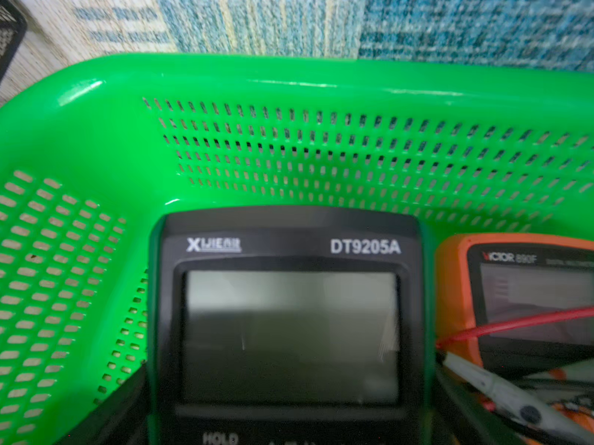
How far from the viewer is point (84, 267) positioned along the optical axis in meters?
0.167

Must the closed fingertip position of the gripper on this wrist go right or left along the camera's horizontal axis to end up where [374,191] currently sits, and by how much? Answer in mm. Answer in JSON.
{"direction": "right", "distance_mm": 52}

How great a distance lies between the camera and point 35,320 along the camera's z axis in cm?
14.6

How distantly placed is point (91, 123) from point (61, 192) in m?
0.046

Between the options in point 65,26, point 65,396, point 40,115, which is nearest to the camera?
point 40,115

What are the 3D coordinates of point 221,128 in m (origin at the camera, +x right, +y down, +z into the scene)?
(-0.043, -0.050, 0.141)

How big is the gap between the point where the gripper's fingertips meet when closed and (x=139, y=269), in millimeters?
148

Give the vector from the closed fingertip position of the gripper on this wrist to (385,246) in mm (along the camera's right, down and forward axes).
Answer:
(25, -44, -29)

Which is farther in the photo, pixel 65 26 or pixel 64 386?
pixel 65 26

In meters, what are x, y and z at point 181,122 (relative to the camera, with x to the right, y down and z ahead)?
(-0.068, -0.055, 0.144)

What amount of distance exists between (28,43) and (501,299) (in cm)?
36.6

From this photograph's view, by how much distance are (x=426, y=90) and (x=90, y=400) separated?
9.86 inches

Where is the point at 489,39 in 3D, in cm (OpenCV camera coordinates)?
(11.0, -9.8, 14.6)

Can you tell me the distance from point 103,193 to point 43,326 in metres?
0.084

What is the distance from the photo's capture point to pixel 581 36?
0.139 meters

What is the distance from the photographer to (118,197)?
0.179 meters

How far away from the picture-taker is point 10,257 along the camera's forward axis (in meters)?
0.134

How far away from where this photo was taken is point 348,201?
0.568 feet

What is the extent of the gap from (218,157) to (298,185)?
5.5 centimetres

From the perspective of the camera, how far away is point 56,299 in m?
0.155

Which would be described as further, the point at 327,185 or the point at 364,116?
the point at 327,185

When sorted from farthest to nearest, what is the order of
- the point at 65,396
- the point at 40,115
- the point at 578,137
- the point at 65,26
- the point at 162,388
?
the point at 65,26
the point at 65,396
the point at 40,115
the point at 578,137
the point at 162,388

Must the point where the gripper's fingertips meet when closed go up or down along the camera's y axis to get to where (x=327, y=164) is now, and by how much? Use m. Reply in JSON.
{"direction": "up", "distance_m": 0.082}

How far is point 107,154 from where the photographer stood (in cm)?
16.0

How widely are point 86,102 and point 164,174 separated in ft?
0.195

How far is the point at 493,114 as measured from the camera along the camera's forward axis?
10.8 centimetres

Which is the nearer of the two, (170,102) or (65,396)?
(170,102)
